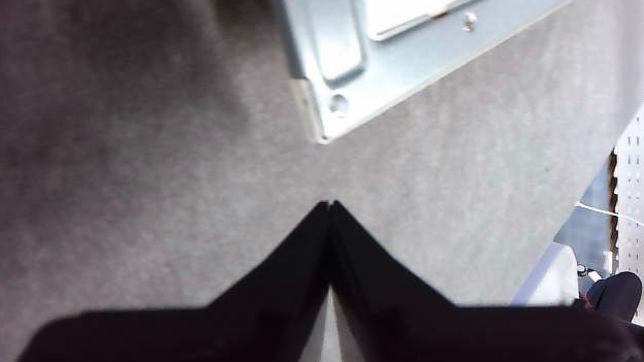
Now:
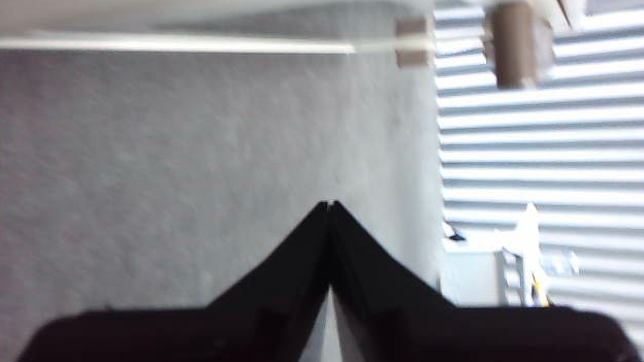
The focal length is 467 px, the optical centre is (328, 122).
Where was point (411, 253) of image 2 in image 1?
[632, 51]
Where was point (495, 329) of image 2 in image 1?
on the gripper
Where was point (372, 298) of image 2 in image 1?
on the gripper
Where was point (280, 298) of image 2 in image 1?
on the gripper
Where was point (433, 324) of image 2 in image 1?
on the gripper
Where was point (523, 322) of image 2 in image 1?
on the gripper
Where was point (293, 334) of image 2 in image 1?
on the gripper
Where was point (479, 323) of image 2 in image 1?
on the gripper
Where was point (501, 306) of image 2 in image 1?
on the gripper
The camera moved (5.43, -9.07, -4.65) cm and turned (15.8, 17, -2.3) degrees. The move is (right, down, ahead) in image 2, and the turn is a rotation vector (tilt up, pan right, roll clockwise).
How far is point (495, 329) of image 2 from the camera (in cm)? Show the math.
Match in image 1: it moves with the camera, so can't triangulate
Estimated depth ≈ 5.4 cm
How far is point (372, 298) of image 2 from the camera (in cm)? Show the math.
Match in image 1: it moves with the camera, so can't triangulate
Estimated depth ≈ 8.1 cm
